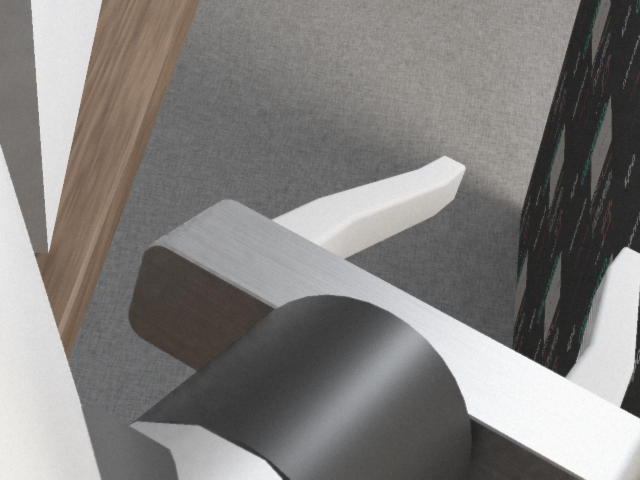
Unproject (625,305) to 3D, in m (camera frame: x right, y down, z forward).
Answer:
(0.095, 0.020, 0.422)

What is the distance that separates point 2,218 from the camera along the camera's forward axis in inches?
8.86

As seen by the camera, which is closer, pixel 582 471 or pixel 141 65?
pixel 582 471

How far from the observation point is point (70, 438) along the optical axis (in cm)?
22.4

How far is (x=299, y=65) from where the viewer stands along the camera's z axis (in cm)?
179.4

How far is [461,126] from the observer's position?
173.7 cm

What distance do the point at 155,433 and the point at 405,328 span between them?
0.257 ft

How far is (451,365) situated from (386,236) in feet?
0.327

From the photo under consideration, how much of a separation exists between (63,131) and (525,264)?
92.8cm

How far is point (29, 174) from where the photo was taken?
58.3cm

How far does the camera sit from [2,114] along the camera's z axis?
0.559 m

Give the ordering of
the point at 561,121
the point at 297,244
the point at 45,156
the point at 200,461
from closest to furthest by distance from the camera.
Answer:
the point at 200,461
the point at 297,244
the point at 45,156
the point at 561,121

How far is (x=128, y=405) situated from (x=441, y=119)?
60.2cm

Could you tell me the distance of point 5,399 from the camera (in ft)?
0.695

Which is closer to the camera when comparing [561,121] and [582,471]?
[582,471]

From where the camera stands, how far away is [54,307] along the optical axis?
1.953 feet

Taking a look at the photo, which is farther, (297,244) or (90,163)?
(90,163)

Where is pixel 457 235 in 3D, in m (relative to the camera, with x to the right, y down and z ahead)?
(0.162, -0.005, 1.596)

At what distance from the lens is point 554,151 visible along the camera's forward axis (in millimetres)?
1411

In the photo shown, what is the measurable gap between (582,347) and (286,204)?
3.939 ft

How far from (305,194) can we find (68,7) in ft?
3.294

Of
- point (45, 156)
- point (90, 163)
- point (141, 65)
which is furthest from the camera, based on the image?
point (141, 65)

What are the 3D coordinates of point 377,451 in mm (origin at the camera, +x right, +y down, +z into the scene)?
(12, 46, 294)
